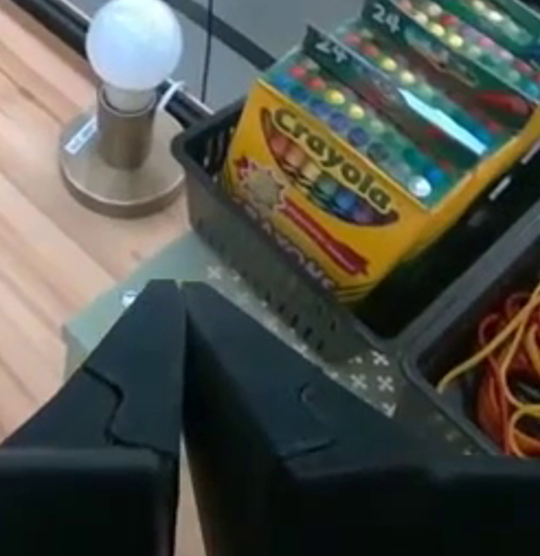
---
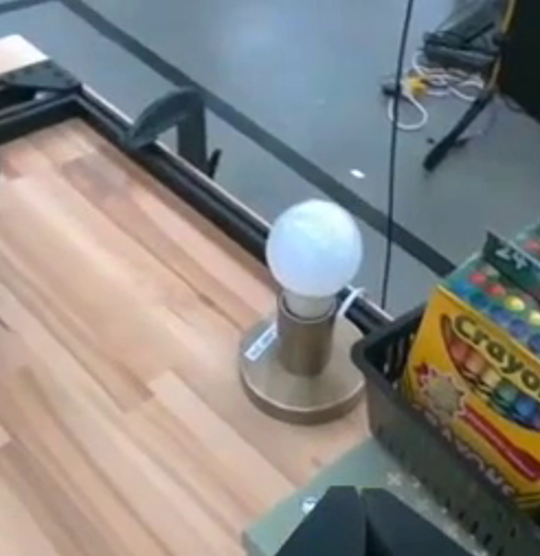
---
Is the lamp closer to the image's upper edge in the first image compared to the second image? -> yes
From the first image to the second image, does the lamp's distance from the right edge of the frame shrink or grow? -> shrink
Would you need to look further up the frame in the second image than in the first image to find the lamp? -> no
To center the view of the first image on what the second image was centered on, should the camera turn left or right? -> left
